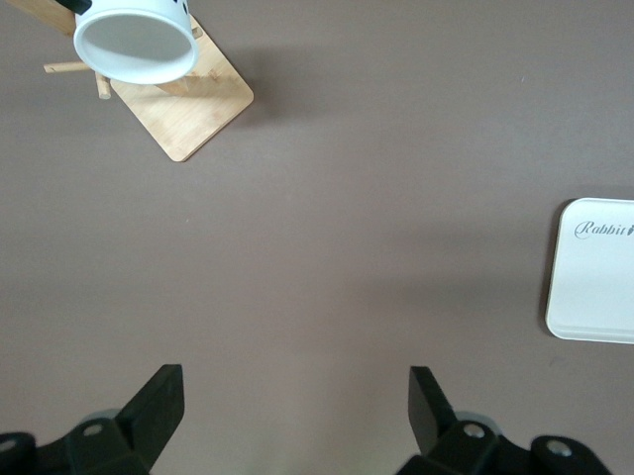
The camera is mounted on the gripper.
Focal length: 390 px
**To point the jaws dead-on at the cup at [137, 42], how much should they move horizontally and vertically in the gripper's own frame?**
14.5 cm to the left / 21.7 cm up

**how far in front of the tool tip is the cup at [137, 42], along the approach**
17.7 cm

